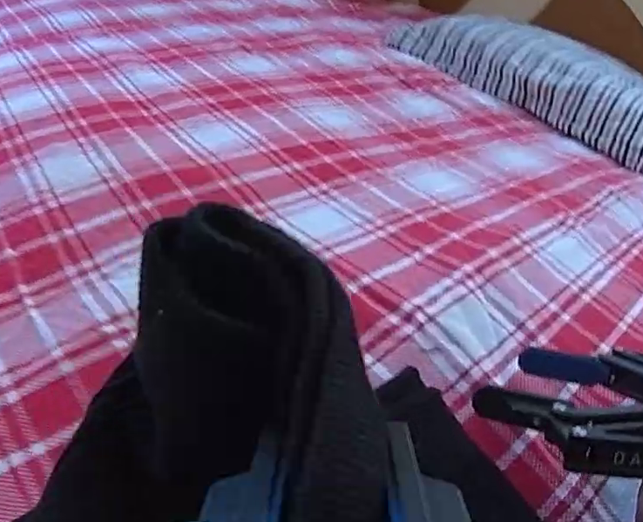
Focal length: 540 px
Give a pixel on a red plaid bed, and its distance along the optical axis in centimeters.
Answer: column 3, row 194, 40.3 cm
